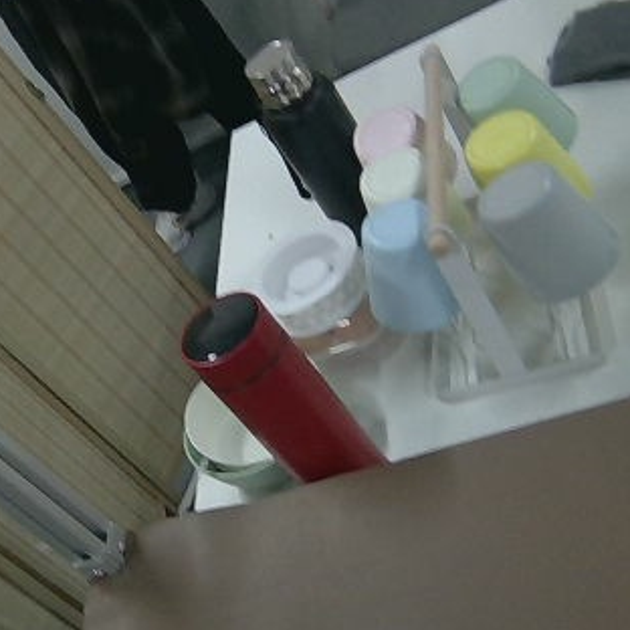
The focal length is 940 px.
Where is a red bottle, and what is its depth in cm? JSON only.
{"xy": [237, 348], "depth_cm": 64.7}
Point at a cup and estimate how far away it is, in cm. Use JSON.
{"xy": [556, 245], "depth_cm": 70.6}
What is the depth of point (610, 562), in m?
0.519
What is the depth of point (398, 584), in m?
0.589
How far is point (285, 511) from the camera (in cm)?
69.2
